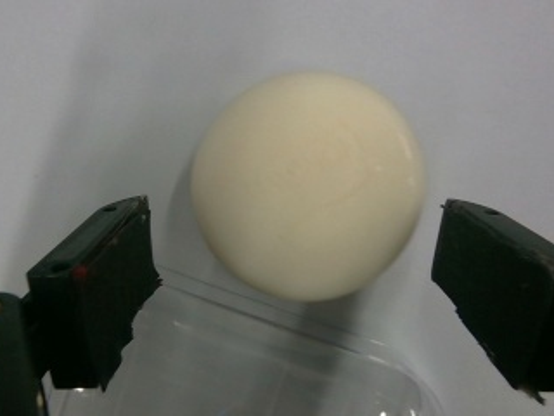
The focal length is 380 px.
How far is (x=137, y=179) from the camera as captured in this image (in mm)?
141

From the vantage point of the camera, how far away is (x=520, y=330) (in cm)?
7.0

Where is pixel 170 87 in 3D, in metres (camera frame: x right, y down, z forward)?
(-0.041, -0.046, 0.141)

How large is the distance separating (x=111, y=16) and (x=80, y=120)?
4.2 cm

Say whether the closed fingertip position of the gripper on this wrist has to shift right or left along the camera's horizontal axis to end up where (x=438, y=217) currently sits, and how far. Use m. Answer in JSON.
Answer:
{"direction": "right", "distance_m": 0.054}

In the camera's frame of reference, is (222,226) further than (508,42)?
No

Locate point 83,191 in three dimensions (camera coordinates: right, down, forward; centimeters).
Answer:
(-7.5, -0.6, 14.2)

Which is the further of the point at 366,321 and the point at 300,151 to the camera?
the point at 366,321

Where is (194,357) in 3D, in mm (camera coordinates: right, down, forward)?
(-31, 56, 139)

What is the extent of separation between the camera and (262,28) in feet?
0.46

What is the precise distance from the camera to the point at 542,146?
5.37 inches

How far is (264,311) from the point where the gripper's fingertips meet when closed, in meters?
0.04

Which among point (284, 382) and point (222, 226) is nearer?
point (222, 226)

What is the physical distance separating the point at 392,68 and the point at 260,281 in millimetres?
92

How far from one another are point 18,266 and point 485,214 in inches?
6.29

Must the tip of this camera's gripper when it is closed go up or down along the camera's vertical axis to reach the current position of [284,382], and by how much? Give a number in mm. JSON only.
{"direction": "down", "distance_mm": 56}

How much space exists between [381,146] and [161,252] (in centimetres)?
8.8

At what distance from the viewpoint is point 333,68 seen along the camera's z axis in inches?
5.49

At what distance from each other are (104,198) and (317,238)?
0.09 m

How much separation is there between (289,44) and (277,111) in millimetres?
52

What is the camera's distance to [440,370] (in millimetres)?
136

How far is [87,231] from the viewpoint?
77 millimetres

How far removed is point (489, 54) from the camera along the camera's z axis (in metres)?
0.14

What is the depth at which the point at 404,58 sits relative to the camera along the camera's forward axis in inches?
5.45

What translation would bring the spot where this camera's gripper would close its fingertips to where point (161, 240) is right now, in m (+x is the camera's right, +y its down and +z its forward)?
(-0.048, 0.005, 0.026)
